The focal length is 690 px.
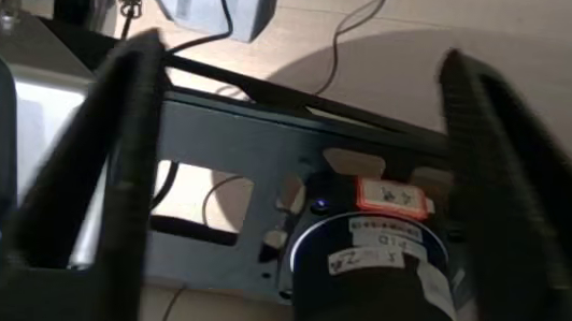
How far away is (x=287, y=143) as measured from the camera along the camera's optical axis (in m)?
0.386

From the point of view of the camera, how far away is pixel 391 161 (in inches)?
15.51

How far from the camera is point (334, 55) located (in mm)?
1461

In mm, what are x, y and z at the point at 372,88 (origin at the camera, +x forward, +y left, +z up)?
(1526, -185, 161)

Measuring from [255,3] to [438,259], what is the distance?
27.76 inches

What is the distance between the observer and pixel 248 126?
0.379 m

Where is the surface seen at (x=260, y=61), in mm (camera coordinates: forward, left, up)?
(1481, 57, 216)

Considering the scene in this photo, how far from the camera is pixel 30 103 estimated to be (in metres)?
0.382

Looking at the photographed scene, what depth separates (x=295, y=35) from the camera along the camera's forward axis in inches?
56.16

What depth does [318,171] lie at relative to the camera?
39.9 cm

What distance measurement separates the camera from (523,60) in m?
1.429

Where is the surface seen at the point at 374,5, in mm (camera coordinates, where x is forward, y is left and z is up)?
(1352, -171, 306)

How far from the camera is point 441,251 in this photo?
392 millimetres
